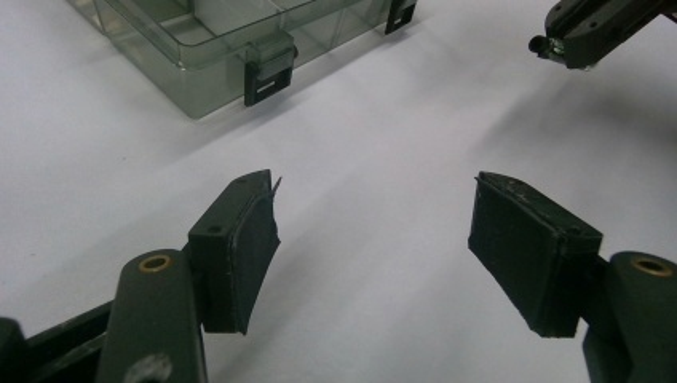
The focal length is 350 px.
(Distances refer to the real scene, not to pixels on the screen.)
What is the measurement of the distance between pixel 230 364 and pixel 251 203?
0.210ft

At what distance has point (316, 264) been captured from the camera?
0.457 ft

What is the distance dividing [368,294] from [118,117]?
0.129 metres

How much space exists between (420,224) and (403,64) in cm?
11.4

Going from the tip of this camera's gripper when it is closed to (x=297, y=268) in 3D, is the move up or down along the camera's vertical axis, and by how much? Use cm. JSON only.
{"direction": "down", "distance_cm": 2.8}

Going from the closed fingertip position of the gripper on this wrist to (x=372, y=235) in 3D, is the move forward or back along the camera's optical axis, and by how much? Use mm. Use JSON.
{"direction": "forward", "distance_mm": 42}

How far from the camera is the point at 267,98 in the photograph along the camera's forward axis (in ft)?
0.558

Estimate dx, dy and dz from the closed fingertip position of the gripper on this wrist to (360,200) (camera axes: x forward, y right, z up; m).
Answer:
(0.049, 0.000, -0.002)

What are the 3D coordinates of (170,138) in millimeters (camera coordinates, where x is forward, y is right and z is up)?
(150, -73, 23)

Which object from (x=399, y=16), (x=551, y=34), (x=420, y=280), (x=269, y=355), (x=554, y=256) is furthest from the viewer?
(x=399, y=16)

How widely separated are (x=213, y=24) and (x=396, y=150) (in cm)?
11.8

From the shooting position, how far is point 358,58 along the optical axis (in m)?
0.214

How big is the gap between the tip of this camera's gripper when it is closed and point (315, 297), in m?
0.048

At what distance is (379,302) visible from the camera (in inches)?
5.45

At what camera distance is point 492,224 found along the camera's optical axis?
3.41 inches

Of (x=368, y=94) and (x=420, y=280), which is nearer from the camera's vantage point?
(x=420, y=280)

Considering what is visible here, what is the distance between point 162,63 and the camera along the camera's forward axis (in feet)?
0.454

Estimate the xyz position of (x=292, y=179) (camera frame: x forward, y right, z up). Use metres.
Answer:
(0.156, -0.021, 0.006)

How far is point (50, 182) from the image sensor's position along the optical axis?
0.416ft

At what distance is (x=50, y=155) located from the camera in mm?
132

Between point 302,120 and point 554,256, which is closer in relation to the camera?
point 554,256

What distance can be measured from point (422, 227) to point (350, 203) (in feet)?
0.118

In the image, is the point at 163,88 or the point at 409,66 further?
the point at 409,66

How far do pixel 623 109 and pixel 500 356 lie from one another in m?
0.248

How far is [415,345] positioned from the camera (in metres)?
0.134

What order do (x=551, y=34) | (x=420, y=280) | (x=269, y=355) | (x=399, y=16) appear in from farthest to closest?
(x=399, y=16) → (x=551, y=34) → (x=420, y=280) → (x=269, y=355)

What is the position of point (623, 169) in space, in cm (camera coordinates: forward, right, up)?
(23.4, 19.4, 1.5)
